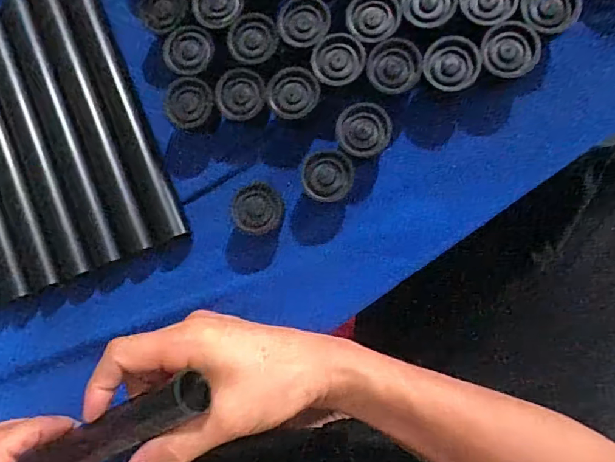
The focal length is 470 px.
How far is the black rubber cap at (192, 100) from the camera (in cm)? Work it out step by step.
Edges: (188, 77), (188, 129)
True span ≈ 3.8 cm
Span in pixels = 129 - 77 = 52 px
Distance = focal length * true span / span in pixels = 470 * 3.8 / 52 = 34.3 cm
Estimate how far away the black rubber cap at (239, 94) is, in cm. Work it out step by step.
Edges: (239, 68), (239, 121)
True span ≈ 3.8 cm
Span in pixels = 121 - 68 = 53 px
Distance = focal length * true span / span in pixels = 470 * 3.8 / 53 = 33.7 cm
